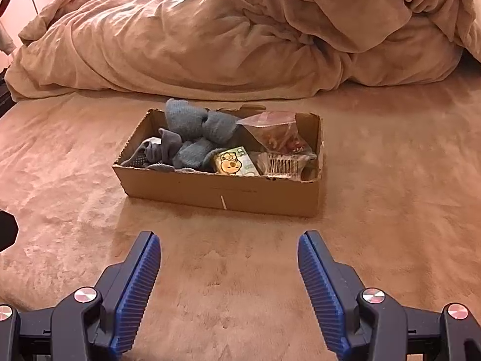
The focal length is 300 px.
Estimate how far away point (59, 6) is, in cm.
76.2
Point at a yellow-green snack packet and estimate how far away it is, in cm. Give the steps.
Pixel: (234, 162)
Edge pixels: (213, 161), (251, 161)
Apparent size = 251 - 213 = 38 px
Real size ~ 4.9 cm
Distance from the camera = focal length * real size / apparent size = 300 * 4.9 / 38 = 38.7 cm
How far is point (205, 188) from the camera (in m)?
0.346
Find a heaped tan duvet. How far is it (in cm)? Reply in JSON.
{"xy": [283, 8], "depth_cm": 48.7}
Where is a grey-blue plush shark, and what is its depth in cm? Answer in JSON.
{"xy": [197, 123], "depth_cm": 39.8}
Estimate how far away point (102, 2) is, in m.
0.753
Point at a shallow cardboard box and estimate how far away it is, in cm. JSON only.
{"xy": [219, 192], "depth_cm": 34.4}
